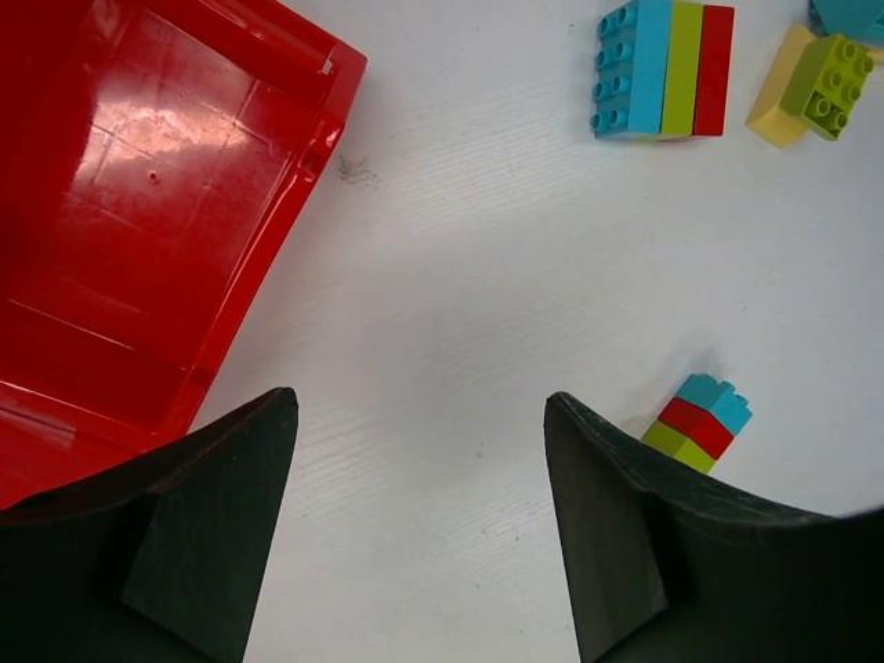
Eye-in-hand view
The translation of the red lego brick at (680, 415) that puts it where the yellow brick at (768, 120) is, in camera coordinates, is 0.041 m right, 0.178 m up and 0.027 m back.
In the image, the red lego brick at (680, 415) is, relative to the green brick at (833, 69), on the left.
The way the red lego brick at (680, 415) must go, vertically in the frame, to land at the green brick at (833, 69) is up.
